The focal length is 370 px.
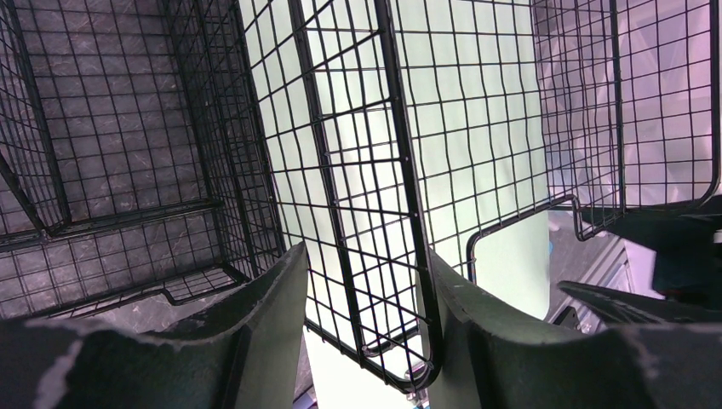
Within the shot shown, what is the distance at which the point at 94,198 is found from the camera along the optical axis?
0.823ft

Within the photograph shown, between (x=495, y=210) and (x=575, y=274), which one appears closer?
(x=495, y=210)

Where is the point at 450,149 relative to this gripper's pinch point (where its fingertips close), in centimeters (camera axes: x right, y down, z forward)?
(10.1, -8.4, 28.3)

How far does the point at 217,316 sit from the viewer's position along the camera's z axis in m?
0.078

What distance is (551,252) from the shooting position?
56.3 centimetres

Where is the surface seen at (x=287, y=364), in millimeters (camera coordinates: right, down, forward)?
(-21, 42, 98)

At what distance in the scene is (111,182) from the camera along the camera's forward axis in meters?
0.256

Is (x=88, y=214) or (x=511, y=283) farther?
(x=511, y=283)

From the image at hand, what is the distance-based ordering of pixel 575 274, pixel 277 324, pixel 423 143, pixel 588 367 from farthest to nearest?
pixel 575 274, pixel 423 143, pixel 277 324, pixel 588 367

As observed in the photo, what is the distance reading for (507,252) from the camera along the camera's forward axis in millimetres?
492

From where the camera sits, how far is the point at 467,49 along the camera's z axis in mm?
438

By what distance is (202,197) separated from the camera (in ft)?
0.943

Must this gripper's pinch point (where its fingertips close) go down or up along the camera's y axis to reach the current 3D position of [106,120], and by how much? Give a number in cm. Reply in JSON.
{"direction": "up", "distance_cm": 7.8}

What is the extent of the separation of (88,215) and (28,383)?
27.2cm

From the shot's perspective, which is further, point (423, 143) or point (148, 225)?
point (423, 143)

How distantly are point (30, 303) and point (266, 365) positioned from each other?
0.256m

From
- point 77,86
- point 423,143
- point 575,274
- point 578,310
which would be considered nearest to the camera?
point 77,86

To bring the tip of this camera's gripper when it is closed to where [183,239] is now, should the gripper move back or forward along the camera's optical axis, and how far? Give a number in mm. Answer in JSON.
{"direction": "forward", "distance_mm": 134}

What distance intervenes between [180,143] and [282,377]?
0.782 ft

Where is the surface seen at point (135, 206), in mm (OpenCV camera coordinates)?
(-167, 1, 264)

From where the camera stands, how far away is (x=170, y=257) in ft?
0.917

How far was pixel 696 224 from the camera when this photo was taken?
279mm

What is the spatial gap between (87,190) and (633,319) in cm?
39.2

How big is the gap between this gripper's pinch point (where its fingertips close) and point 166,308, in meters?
0.210

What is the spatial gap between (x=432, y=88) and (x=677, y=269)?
0.283 metres

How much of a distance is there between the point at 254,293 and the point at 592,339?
7.7cm

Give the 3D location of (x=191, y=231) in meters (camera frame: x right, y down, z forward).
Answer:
(-0.137, 0.020, 0.286)
